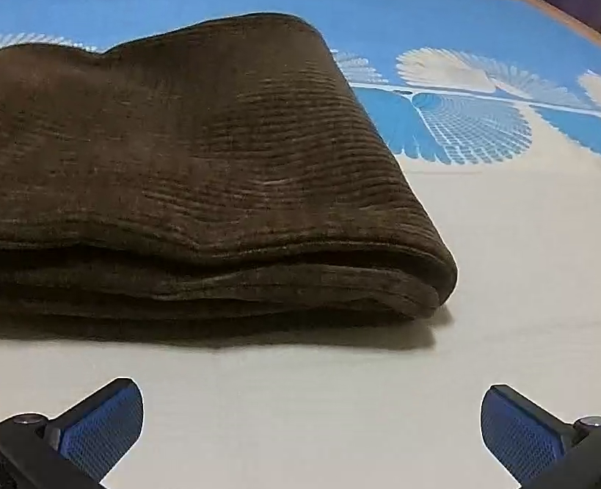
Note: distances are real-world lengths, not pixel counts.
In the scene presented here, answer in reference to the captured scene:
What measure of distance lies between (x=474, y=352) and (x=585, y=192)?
27.1 centimetres

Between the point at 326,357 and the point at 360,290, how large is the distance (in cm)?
3.6

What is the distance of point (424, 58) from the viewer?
27.33 inches

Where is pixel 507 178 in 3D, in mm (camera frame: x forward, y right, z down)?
(450, 178, -57)

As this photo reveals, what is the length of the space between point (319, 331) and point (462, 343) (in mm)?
78

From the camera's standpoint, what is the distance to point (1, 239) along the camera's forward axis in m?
0.21

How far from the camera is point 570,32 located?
3.359 ft

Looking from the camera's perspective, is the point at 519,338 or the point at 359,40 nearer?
the point at 519,338

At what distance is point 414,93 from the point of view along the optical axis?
0.58 m

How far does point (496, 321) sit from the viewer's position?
29.9 cm

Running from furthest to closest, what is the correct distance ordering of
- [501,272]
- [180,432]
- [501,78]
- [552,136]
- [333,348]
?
1. [501,78]
2. [552,136]
3. [501,272]
4. [333,348]
5. [180,432]

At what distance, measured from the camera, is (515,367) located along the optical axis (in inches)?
10.66

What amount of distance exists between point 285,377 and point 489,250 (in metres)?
0.18

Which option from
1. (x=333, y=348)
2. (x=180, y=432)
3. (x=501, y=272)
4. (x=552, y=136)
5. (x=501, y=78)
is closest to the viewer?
(x=180, y=432)

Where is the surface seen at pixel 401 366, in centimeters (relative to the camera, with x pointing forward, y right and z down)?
(25.9, 4.9, 5.9)

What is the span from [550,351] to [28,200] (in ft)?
0.92

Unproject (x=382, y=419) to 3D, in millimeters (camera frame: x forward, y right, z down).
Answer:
(233, 36, 77)

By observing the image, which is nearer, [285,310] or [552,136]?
[285,310]

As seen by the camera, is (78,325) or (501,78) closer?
(78,325)

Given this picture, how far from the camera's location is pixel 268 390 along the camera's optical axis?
0.24 m

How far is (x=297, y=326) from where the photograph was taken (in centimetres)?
26.8

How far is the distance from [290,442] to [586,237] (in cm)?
30.2

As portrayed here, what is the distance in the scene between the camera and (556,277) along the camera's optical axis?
0.34 m
